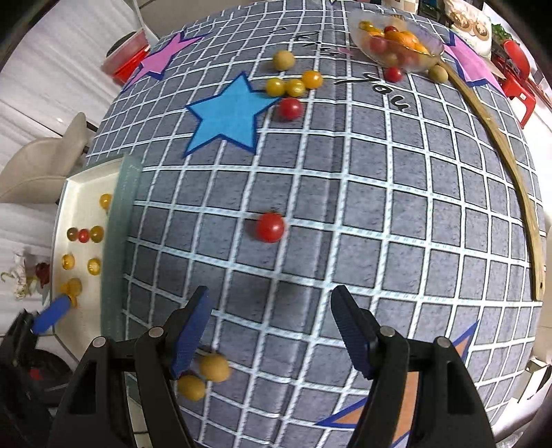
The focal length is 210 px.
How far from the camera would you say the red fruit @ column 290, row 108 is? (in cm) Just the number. 16.7
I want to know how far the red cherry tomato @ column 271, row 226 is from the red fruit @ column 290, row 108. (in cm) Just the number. 11.1
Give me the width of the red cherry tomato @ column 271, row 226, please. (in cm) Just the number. 2.0
